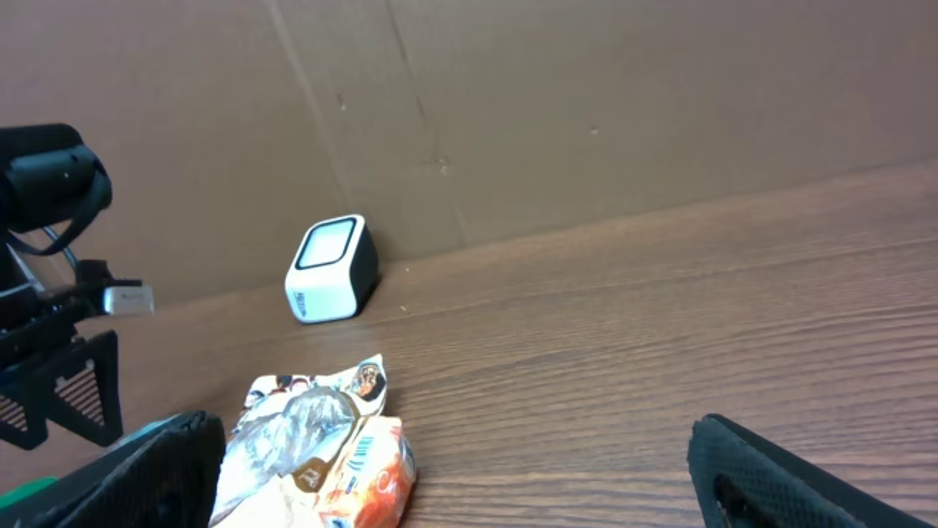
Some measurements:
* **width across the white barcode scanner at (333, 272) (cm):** 11.5
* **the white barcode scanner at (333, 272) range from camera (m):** 0.558
